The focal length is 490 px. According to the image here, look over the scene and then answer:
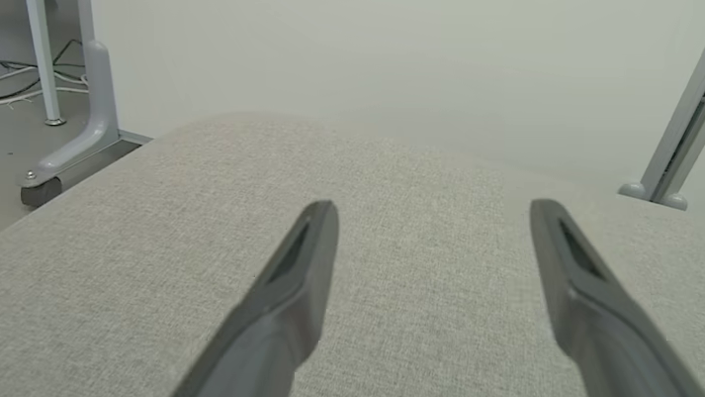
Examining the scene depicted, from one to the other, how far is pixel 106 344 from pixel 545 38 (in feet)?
2.12

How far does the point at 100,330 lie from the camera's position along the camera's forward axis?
0.26m

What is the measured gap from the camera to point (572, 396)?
0.769ft

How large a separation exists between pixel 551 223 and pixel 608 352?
0.03 m

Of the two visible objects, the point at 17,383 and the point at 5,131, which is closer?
the point at 17,383

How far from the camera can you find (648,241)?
35.9 cm

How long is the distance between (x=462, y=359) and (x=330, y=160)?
0.22 meters

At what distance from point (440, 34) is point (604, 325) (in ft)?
2.34

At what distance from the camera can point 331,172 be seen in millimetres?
407

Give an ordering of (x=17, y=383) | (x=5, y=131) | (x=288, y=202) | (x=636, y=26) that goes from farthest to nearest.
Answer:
(x=5, y=131), (x=636, y=26), (x=288, y=202), (x=17, y=383)

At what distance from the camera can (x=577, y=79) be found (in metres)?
0.69

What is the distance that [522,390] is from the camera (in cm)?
23.7

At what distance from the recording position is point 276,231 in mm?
332

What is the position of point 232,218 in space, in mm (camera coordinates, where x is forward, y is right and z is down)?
(343, -77, 13)

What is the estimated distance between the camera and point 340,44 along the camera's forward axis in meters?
0.79

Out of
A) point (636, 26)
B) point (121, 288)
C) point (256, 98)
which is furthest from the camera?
point (256, 98)

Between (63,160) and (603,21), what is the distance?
38.52 inches

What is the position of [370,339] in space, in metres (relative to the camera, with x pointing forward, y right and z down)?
(0.261, 0.010, 0.072)

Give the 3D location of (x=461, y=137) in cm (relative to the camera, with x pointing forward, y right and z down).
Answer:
(80.0, 18.1, -10.1)

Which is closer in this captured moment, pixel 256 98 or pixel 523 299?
pixel 523 299

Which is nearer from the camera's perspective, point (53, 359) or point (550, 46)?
point (53, 359)

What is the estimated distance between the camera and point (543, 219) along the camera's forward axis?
0.298 ft

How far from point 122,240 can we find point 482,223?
0.768 feet
